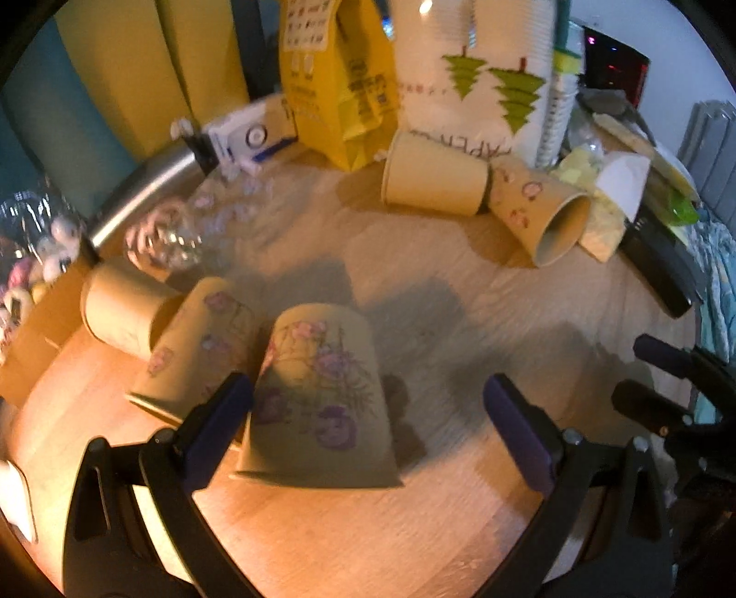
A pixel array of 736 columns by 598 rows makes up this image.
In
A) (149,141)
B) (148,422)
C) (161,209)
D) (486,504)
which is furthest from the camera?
(149,141)

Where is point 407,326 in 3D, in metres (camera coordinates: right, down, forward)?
(0.028, 0.019, 0.182)

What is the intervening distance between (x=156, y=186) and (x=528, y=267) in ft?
1.163

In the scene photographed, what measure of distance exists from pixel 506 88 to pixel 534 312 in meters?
0.182

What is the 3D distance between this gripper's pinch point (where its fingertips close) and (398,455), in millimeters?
56

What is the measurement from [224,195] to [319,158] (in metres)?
0.160

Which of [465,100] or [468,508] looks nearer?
[468,508]

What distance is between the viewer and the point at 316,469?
0.080 metres

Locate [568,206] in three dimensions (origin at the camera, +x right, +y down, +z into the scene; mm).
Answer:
(175, -78, 188)

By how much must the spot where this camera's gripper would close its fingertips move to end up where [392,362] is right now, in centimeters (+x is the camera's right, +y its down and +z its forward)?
(1.7, 0.5, 3.9)

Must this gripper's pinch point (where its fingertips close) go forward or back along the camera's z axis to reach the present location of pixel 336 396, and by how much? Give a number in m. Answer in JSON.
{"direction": "back", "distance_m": 0.027}

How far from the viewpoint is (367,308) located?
7.53 inches

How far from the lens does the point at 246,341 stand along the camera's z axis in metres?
0.132

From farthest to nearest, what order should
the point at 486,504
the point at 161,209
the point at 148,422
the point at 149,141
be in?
the point at 149,141 > the point at 161,209 > the point at 148,422 > the point at 486,504

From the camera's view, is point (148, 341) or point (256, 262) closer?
point (148, 341)

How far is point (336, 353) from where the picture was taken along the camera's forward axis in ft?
0.390

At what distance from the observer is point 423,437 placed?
142mm

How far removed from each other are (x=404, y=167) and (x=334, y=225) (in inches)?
3.12

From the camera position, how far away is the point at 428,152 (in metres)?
0.198

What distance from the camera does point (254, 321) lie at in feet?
0.464

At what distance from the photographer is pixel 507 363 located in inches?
6.37

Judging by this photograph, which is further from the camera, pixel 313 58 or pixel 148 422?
pixel 313 58

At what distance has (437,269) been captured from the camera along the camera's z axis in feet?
0.676

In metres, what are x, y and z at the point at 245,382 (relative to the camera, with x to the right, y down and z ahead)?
(-0.048, 0.034, 0.102)

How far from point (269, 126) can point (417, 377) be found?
33.9 cm

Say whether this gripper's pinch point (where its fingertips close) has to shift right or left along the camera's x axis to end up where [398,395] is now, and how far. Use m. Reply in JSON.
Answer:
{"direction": "right", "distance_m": 0.020}
